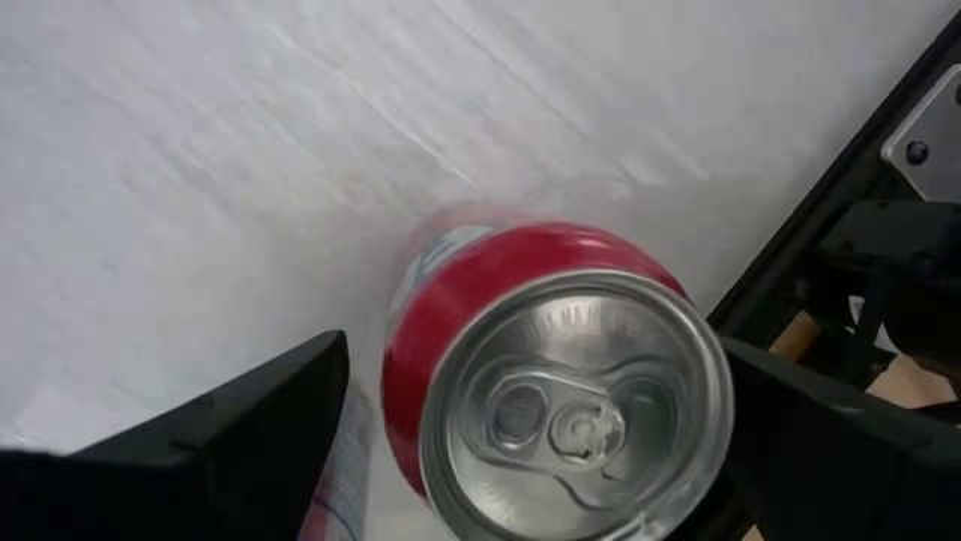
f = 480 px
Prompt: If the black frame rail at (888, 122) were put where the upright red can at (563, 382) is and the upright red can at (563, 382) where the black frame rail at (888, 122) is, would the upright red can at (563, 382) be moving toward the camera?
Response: no

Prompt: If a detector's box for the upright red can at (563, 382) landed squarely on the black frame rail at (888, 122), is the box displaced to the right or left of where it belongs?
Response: right

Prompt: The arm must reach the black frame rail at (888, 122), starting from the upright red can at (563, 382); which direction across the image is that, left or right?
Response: right

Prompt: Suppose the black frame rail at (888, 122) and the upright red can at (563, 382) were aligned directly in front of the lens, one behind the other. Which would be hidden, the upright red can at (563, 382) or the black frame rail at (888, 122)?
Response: the black frame rail

